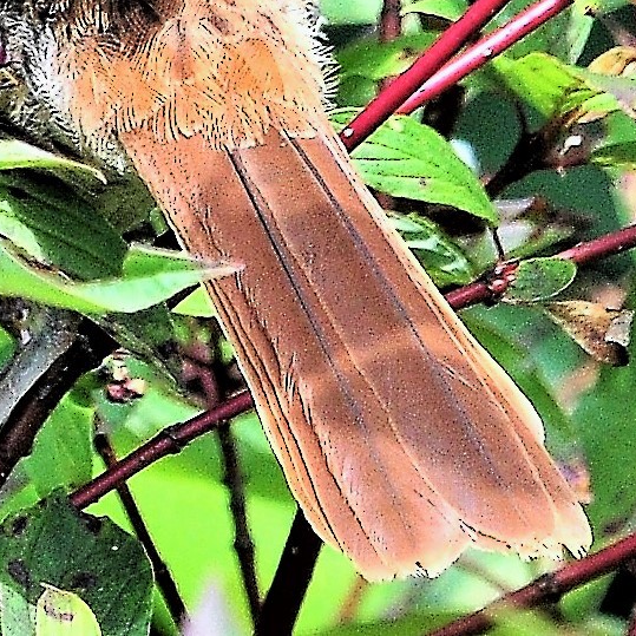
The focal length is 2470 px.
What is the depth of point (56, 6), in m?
0.357
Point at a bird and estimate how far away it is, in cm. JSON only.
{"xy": [214, 47], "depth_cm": 35.3}
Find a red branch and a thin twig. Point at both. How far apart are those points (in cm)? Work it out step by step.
Red branch: at (244, 400), depth ~ 30.9 cm
Thin twig: at (235, 489), depth ~ 35.4 cm
Offset in the image plane ~ 1.9 cm
Depth offset = 35.4 - 30.9 = 4.5 cm
Straight-line distance = sqrt(offset in the image plane**2 + depth offset**2) = sqrt(1.9**2 + 4.5**2) = 4.9 cm
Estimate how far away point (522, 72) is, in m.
0.330
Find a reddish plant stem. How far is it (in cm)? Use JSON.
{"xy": [486, 5], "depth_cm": 30.8}
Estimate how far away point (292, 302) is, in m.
0.314
